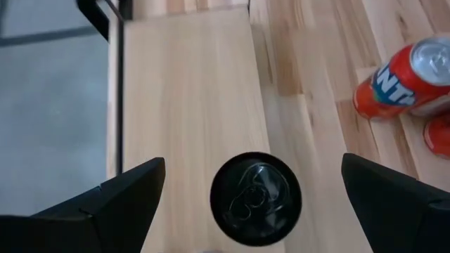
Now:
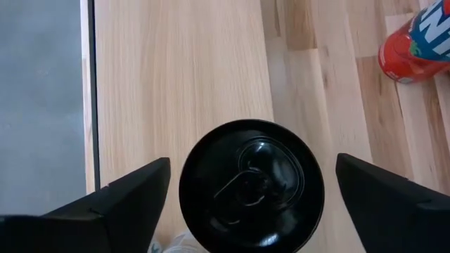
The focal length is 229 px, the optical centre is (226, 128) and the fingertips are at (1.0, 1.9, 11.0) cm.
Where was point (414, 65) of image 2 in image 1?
[379, 108]
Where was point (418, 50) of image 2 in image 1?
[379, 98]
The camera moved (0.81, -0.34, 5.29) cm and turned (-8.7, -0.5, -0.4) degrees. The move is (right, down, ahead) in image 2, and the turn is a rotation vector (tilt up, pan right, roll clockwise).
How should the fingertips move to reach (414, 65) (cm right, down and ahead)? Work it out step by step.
In image 1: (379, 108)
Lens distortion: small
Without the rotation = (379, 108) rotated by (8.7, 0.5, 0.4) degrees = (386, 73)
Parallax in x = 386 - 414 = -28 px
Pixels from centre = 386 - 226 = 160 px
Depth = (focal length × move right - pixels from centre × move ahead) / parallax = (229 × 0.81 - 160 × 5.29) / (-28) = (185.49 - 846.4) / (-28) = -660.91 / (-28) = 23.6 cm
Right of the camera ≈ 19.7 cm
Down from the camera ≈ -6.6 cm
Offset = (right, down, depth) - fingertips = (19.7, -6.6, 23.6) - (1.0, 1.9, 11.0) = (18.7, -8.5, 12.6) cm
Would closing now pinch that exact spot? no
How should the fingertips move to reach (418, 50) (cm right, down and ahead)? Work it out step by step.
In image 1: (379, 98)
Lens distortion: small
Without the rotation = (379, 98) rotated by (8.7, 0.5, 0.4) degrees = (387, 62)
Parallax in x = 387 - 418 = -31 px
Pixels from centre = 387 - 226 = 161 px
Depth = (focal length × move right - pixels from centre × move ahead) / parallax = (229 × 0.81 - 161 × 5.29) / (-31) = (185.49 - 851.69) / (-31) = -666.2 / (-31) = 21.5 cm
Right of the camera ≈ 18.3 cm
Down from the camera ≈ -7.4 cm
Offset = (right, down, depth) - fingertips = (18.3, -7.4, 21.5) - (1.0, 1.9, 11.0) = (17.3, -9.3, 10.5) cm
Would closing now pinch that exact spot? no
